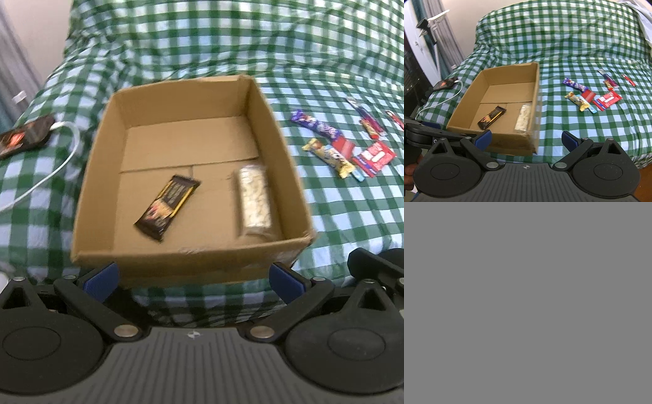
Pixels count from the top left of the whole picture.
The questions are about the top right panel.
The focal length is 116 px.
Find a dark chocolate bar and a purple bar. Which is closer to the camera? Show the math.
Dark chocolate bar: pixel (492, 118), depth ≈ 41.2 cm
Purple bar: pixel (575, 85), depth ≈ 48.3 cm
Compare the depths: 41.2 < 48.3
Answer: dark chocolate bar
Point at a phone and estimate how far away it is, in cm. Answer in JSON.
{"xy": [445, 83], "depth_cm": 44.5}
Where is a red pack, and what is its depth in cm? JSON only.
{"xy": [608, 100], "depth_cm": 39.3}
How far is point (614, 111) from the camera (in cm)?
35.9
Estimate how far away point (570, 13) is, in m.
0.514
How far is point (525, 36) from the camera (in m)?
0.661
